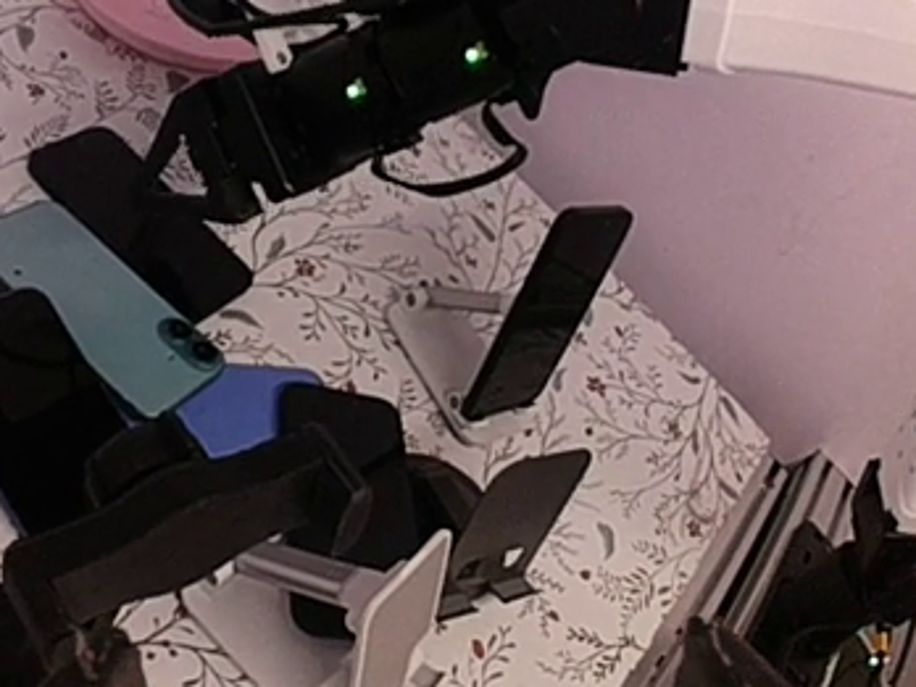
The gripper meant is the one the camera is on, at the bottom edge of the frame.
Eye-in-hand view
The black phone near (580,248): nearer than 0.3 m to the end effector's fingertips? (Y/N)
N.
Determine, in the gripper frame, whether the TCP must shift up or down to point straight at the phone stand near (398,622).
Move down.
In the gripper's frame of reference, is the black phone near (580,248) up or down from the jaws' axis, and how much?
Shift 141 mm down.
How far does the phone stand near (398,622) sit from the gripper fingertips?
262 mm from the fingertips.
